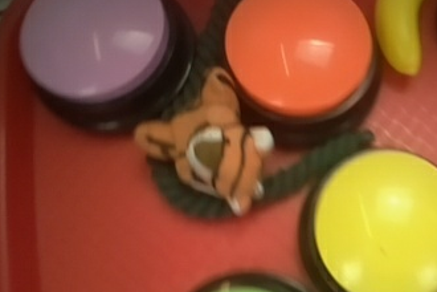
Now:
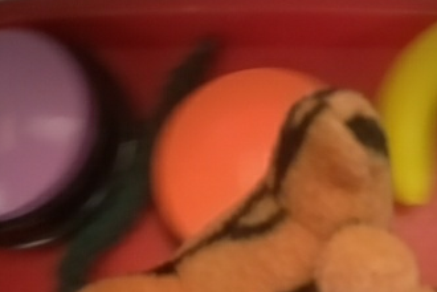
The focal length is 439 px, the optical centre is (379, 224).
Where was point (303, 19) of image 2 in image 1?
out of view
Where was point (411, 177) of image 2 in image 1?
[404, 52]
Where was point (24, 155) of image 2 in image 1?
[118, 54]
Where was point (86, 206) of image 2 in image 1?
[163, 97]
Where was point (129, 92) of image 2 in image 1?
[181, 21]
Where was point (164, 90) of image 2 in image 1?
[212, 13]
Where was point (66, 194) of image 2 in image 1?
[150, 84]
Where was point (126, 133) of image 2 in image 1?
[186, 46]
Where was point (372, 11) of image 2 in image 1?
out of view
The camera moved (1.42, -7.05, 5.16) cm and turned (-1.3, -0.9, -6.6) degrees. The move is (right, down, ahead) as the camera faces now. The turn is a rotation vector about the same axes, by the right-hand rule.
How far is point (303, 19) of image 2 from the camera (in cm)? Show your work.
In image 1: out of view, so can't triangulate
Depth by eye: about 17.8 cm
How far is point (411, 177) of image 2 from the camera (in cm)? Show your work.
In image 1: (404, 52)
Lens distortion: small
Corrected for the turn = (404, 52) rotated by (1.3, 0.9, 6.6) degrees = (432, 45)
Parallax in y = 45 - 177 = -132 px
Pixels from centre = 45 - 224 = -179 px
Depth = (focal length * move down - pixels from centre * move ahead) / parallax = (439 * (-7.05) - (-179) * 5.16) / (-132) = (-3094.95 - (-923.64)) / (-132) = -2171.31 / (-132) = 16.4 cm
